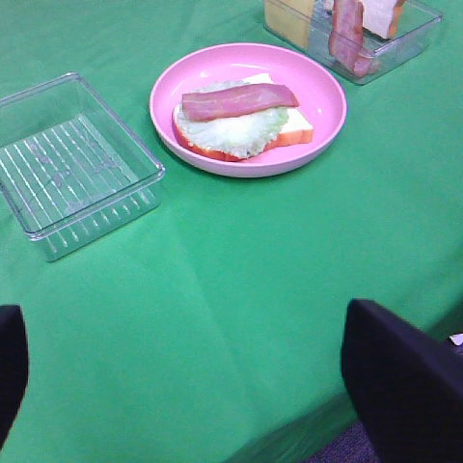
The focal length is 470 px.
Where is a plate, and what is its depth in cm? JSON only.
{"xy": [229, 62], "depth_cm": 58.3}
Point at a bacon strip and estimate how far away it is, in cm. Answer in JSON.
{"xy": [239, 100], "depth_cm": 51.6}
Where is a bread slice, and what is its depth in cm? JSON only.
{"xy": [297, 130], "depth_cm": 49.5}
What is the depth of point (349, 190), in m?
0.47
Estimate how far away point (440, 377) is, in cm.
8.2
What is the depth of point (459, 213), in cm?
44.8
